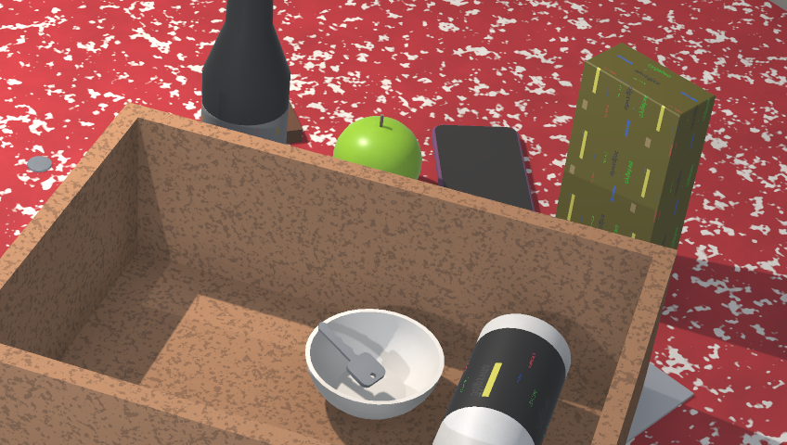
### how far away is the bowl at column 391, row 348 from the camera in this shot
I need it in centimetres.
116.3 centimeters

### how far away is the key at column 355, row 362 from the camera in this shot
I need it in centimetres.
112.7 centimeters

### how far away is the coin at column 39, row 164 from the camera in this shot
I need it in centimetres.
131.0 centimeters

